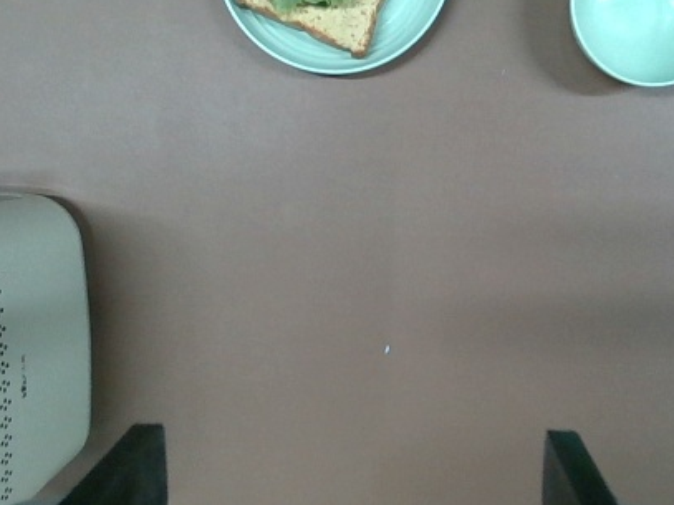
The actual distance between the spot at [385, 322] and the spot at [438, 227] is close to 98 mm.
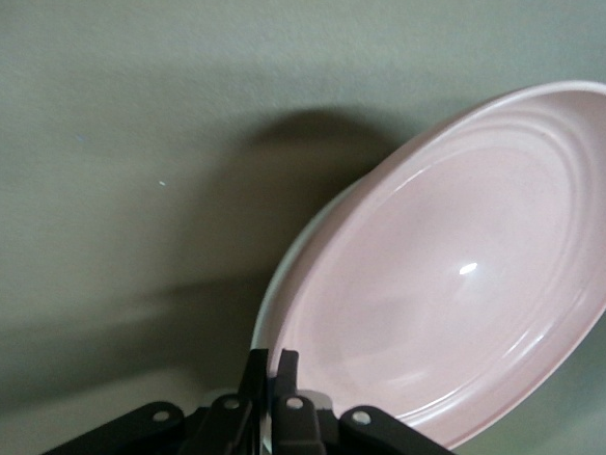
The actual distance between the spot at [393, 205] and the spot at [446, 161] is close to 26 mm.
